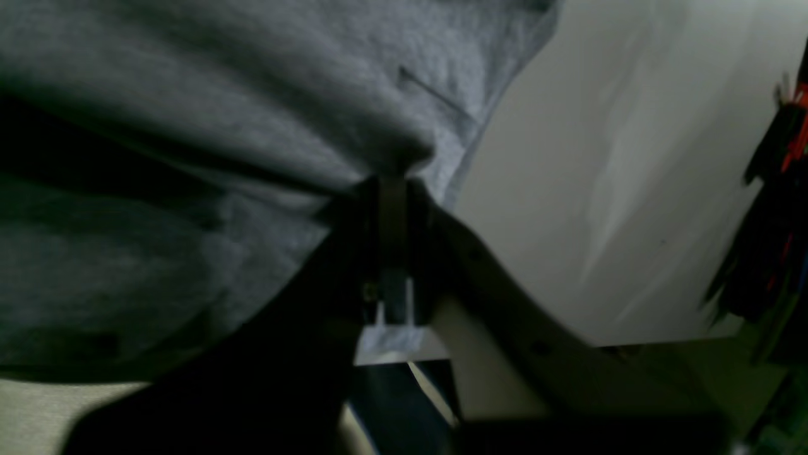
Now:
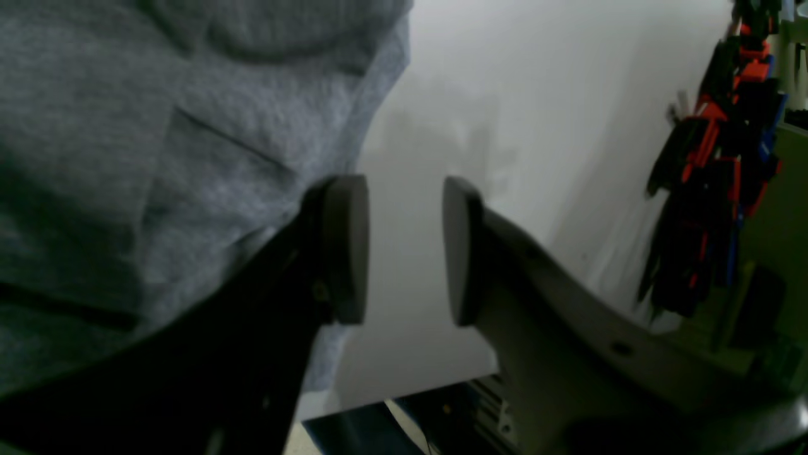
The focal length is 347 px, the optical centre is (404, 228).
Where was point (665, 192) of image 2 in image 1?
[760, 182]
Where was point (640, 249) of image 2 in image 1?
[720, 243]
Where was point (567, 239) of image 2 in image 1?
[648, 221]
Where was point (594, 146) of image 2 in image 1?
[698, 117]
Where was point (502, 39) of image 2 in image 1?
out of view
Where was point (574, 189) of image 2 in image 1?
[666, 165]
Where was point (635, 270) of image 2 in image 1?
[709, 266]
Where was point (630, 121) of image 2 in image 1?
[742, 93]
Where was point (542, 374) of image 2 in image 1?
on the gripper
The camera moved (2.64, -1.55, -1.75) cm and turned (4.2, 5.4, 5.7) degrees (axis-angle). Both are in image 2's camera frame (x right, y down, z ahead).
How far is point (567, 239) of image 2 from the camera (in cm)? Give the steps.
Same point in image 1: (648, 221)
Lens distortion: small
Without the rotation = (648, 221) rotated by (-4.2, -5.4, -5.7) degrees = (601, 225)
Shift in x = 601 - 567 = 34 px
Pixels from centre = 601 - 404 = 197 px
Depth = (focal length × move right - pixels from centre × move ahead) / shift = (347 × 2.64 - 197 × (-1.75)) / 34 = (916.08 - (-344.75)) / 34 = 1260.83 / 34 = 37.1 cm
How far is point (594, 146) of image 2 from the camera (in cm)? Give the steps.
Same point in image 1: (698, 117)
Lens distortion: small
Without the rotation = (698, 117) rotated by (-4.2, -5.4, -5.7) degrees = (631, 127)
Shift in x = 631 - 594 = 37 px
Pixels from centre = 631 - 404 = 227 px
Depth = (focal length × move right - pixels from centre × move ahead) / shift = (347 × 2.64 - 227 × (-1.75)) / 37 = (916.08 - (-397.25)) / 37 = 1313.33 / 37 = 35.5 cm
